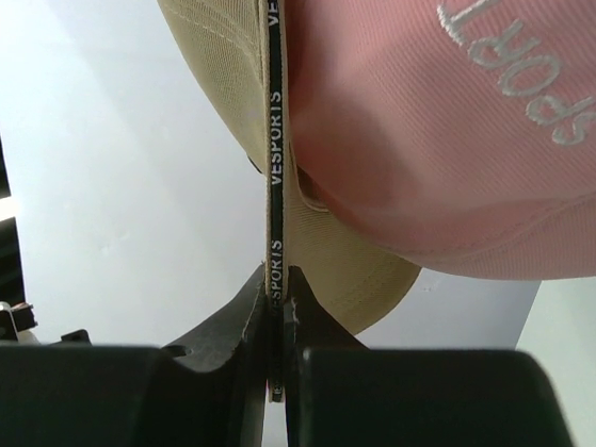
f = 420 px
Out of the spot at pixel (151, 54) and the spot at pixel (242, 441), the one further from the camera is the spot at pixel (151, 54).
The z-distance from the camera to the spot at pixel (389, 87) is 108 mm.
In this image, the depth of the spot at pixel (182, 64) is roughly 626 mm.
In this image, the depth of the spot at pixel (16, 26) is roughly 691 mm.
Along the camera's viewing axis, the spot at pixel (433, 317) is 645 mm out.
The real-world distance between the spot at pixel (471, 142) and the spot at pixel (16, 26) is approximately 835 mm.
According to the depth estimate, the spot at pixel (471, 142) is 107 mm from the camera.
